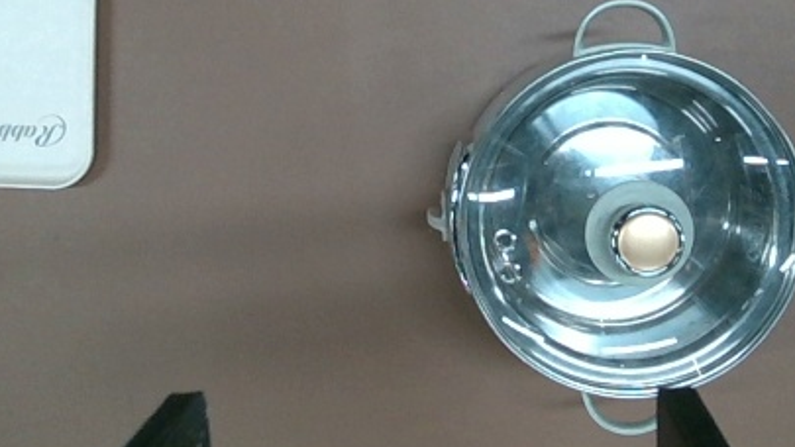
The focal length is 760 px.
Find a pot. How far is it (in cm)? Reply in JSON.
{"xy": [621, 216], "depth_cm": 48.3}
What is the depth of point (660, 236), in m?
0.48
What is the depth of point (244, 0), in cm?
64.9
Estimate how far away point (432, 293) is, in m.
0.66
